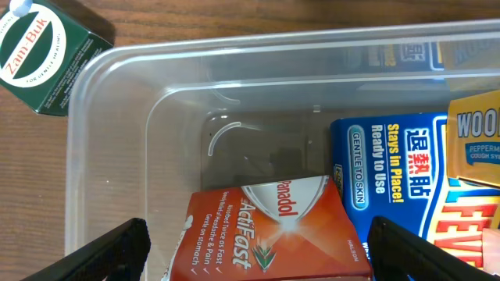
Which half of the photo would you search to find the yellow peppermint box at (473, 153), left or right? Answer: Right.
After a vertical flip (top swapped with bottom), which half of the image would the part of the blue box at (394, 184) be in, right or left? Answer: Right.
